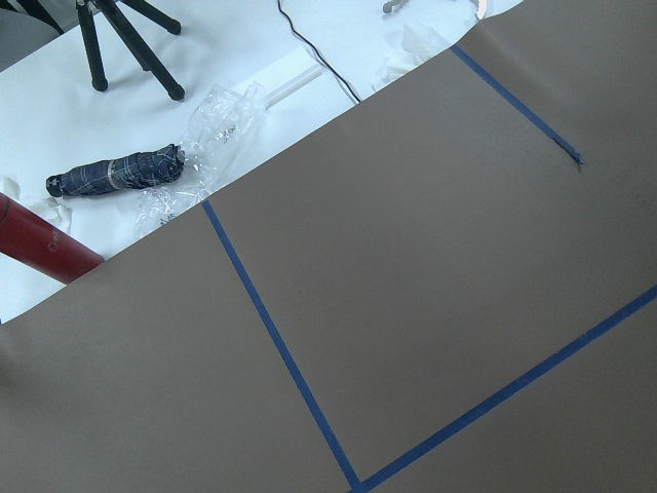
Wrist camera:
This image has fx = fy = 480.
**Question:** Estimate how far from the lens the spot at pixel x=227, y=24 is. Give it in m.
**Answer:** About 0.939 meters.

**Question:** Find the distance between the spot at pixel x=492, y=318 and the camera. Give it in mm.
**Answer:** About 494 millimeters.

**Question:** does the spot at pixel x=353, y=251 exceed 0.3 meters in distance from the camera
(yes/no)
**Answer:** Yes.

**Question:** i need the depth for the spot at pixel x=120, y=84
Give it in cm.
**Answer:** About 93.3 centimeters.

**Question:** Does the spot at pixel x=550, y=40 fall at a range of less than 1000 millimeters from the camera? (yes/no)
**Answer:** Yes.

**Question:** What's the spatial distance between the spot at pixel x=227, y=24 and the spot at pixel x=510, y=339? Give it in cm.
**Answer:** About 80.0 centimeters.

